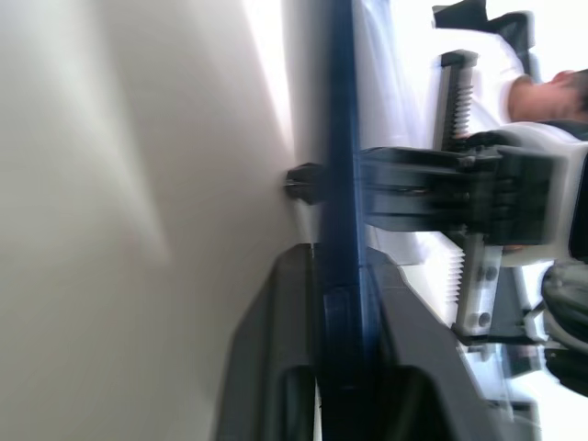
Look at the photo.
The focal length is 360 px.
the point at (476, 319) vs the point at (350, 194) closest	the point at (350, 194)
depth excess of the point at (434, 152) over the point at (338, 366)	7 centimetres
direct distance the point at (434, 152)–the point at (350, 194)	8 centimetres
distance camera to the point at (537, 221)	13 centimetres
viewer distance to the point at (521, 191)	13 centimetres
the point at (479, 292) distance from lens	15 centimetres
